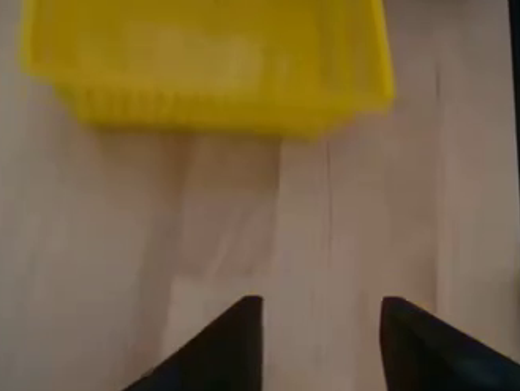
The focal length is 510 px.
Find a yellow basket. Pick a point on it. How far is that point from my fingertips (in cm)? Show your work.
Where the fingertips would meet: at (331, 325), depth ~ 11.0 cm
Yellow basket: at (182, 35), depth ~ 27.8 cm
Ahead = object depth - fingertip depth = 27.8 - 11.0 = 16.8 cm
Right of the fingertips ~ -6.5 cm
Down from the fingertips ~ -12.8 cm
Distance = sqrt(ahead**2 + right**2 + down**2) = sqrt(16.8**2 + (-6.5)**2 + (-12.8)**2) = 22.1 cm
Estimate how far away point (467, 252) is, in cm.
29.3
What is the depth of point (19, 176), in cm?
23.4
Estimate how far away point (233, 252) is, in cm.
25.4
